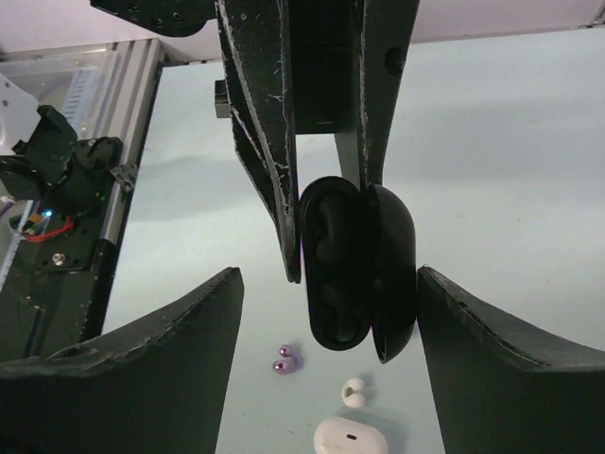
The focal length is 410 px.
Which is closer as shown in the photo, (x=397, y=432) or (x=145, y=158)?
(x=397, y=432)

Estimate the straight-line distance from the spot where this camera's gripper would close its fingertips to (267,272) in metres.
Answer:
0.33

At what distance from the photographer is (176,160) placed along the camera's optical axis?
1.874 ft

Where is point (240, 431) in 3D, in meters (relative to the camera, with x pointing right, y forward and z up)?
(-0.060, 0.399, -0.200)

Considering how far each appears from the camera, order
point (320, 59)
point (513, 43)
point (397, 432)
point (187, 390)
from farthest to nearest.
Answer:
1. point (513, 43)
2. point (397, 432)
3. point (320, 59)
4. point (187, 390)

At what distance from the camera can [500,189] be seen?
473mm

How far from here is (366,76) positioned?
0.461ft

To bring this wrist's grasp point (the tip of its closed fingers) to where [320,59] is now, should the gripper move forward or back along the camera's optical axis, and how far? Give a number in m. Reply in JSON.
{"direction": "forward", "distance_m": 0.020}

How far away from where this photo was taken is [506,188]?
18.61 inches

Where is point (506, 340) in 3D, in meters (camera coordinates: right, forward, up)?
(0.041, 0.079, -0.023)

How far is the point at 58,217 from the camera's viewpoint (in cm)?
53.0

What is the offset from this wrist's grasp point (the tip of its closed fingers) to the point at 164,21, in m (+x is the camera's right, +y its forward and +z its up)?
(-0.087, 0.083, 0.133)

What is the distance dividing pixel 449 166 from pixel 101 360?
49.2 centimetres

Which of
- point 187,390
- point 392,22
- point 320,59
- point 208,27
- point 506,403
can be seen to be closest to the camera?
point 506,403

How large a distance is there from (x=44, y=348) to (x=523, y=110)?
65.1 centimetres

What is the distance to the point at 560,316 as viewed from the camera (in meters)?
0.40

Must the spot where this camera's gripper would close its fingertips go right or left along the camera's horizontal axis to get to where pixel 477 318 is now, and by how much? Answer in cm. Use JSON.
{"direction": "right", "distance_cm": 3.1}

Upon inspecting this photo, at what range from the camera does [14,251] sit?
53.9 centimetres

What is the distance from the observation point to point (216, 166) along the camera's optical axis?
0.55 metres

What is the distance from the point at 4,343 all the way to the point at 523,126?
677 millimetres

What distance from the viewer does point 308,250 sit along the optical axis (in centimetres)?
14.5

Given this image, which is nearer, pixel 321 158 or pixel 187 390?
pixel 187 390

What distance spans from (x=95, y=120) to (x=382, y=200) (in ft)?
2.01

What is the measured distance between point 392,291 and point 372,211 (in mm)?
28

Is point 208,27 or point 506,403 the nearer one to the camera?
point 506,403

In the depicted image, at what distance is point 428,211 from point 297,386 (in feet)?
0.81

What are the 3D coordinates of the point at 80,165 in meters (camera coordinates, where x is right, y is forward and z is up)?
(-0.275, 0.524, 0.077)
